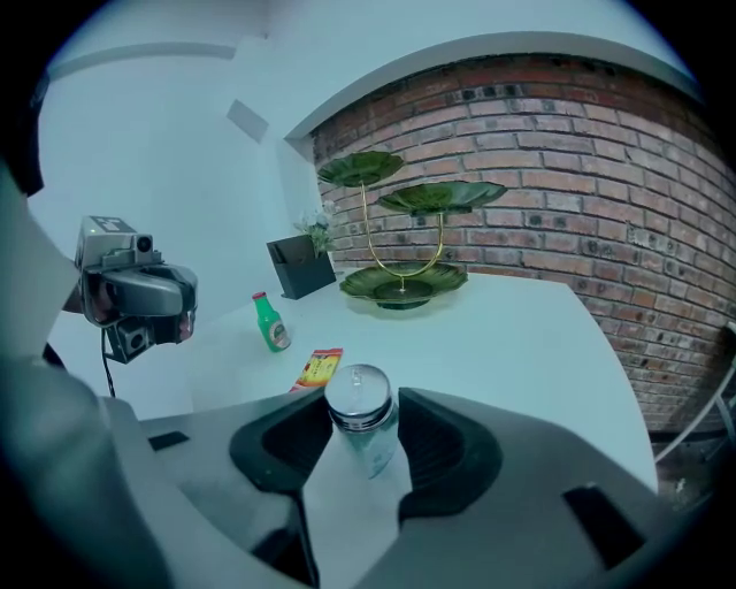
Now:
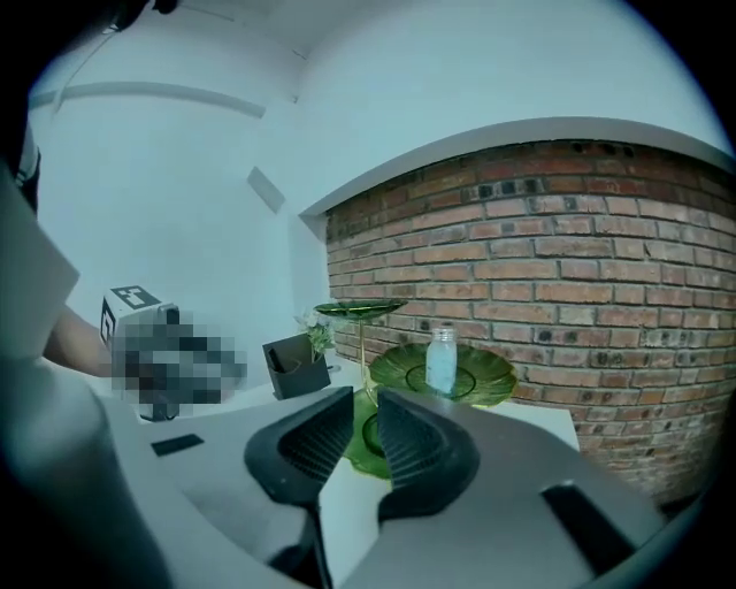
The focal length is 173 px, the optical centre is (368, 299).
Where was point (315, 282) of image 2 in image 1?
[306, 199]
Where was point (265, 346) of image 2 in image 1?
[268, 244]
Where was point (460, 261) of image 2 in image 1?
[450, 155]
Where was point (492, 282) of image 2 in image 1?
[481, 171]
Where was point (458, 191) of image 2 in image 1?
[442, 96]
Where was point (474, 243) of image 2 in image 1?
[461, 138]
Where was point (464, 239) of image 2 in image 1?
[451, 136]
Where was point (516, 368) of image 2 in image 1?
[512, 253]
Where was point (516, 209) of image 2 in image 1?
[498, 109]
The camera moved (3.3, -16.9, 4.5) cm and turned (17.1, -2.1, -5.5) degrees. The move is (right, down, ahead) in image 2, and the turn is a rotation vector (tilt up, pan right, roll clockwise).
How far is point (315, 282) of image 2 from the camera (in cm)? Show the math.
In image 1: (306, 199)
Lens distortion: too large to triangulate
Depth ≈ 84.9 cm
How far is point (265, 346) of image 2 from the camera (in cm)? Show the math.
In image 1: (268, 244)
Lens distortion: too large to triangulate
Depth ≈ 42.1 cm
